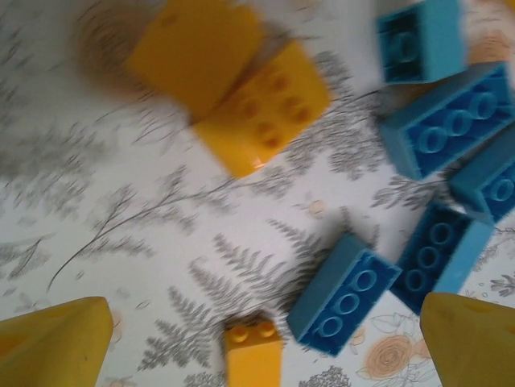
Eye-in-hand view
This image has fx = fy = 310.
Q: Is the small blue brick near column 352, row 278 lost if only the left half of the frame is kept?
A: yes
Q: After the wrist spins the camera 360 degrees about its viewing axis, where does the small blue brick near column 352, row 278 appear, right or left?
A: right
